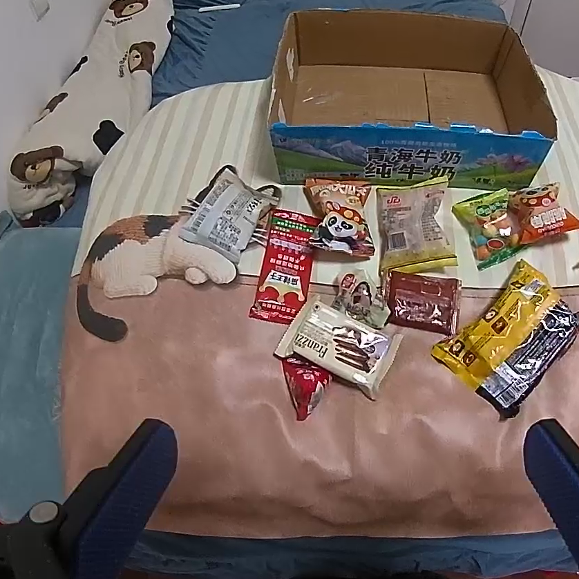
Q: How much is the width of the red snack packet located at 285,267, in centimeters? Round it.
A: 5
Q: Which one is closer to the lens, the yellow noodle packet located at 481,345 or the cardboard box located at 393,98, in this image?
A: yellow noodle packet
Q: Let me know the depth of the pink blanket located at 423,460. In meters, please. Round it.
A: 0.39
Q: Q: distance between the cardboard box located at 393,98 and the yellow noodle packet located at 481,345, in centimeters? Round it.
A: 35
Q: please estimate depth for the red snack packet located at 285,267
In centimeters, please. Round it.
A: 45
